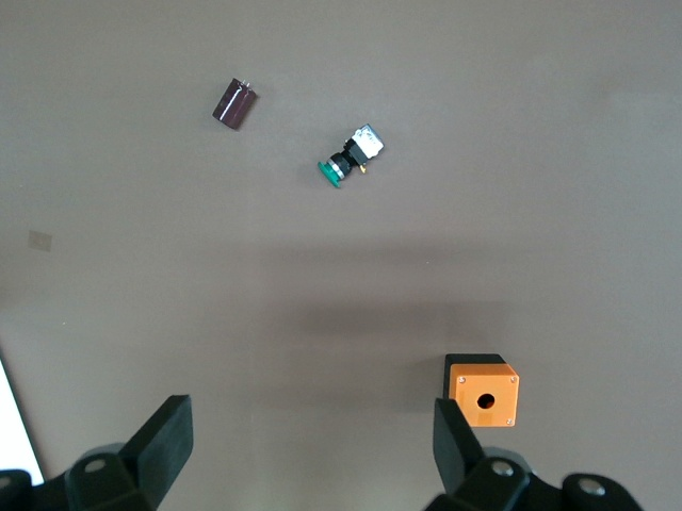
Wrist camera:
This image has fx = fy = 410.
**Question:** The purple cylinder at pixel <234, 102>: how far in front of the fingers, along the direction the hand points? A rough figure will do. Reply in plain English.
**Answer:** In the gripper's forward direction, the gap from the tips to the purple cylinder at pixel <234, 102> measures 0.34 meters.

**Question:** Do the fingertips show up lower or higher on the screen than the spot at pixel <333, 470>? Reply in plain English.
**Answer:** In the frame, the fingertips appear higher than the spot at pixel <333, 470>.

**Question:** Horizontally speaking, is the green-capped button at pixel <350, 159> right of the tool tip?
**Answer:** yes

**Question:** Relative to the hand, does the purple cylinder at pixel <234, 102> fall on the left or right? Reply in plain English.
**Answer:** Compared with the jaws, the purple cylinder at pixel <234, 102> is off to the left.

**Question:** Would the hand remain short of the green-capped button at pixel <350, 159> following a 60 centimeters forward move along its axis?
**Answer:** no

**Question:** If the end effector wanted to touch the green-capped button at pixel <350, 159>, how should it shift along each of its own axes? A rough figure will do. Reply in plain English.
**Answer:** Using the gripper's own axes, the move from the fingertips to the green-capped button at pixel <350, 159> is 0.02 meters to the right, 0.14 meters up and 0.35 meters forward.

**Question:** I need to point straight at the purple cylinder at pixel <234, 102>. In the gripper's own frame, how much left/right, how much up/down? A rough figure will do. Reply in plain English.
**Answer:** To center the purple cylinder at pixel <234, 102> on the tool axis, the gripper moves 0.11 meters to the left and 0.20 meters up.

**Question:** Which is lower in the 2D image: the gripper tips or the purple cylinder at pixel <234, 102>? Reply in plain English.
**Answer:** In the 2D image, the gripper tips appear lower than the purple cylinder at pixel <234, 102>.

